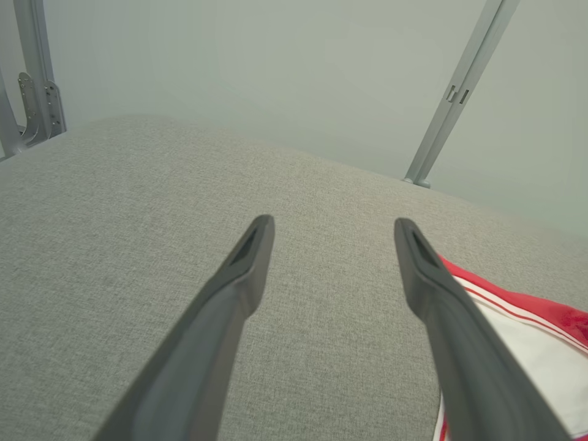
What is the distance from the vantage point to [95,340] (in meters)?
0.198

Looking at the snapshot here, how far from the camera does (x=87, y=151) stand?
35.6cm

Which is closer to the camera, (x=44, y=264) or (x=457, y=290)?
(x=457, y=290)

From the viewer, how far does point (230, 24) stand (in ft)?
2.082

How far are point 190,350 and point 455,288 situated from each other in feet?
0.203

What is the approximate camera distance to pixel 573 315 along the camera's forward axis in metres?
0.274

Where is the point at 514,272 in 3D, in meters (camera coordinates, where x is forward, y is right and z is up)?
(0.322, 0.257, -0.062)

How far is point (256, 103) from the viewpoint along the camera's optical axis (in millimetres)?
725

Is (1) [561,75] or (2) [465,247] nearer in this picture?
(2) [465,247]

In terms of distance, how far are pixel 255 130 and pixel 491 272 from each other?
2.029ft

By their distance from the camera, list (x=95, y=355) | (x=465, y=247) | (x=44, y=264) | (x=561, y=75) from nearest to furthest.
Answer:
1. (x=95, y=355)
2. (x=44, y=264)
3. (x=465, y=247)
4. (x=561, y=75)

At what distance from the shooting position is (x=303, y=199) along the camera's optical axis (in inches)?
13.81

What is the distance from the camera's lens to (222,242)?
27.5cm

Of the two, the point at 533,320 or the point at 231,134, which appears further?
the point at 231,134

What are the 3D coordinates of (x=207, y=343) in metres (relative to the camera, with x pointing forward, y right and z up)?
(0.065, -0.018, -0.026)

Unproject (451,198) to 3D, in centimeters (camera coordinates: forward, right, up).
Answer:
(46.1, 25.6, 3.5)

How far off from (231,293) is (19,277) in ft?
0.745

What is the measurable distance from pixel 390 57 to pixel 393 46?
0.88 inches

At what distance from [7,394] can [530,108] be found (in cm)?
94.7

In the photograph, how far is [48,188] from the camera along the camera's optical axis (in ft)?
0.961

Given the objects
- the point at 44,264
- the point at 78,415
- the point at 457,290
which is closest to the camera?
the point at 457,290

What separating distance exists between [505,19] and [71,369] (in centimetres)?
84.9

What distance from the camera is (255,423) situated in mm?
180
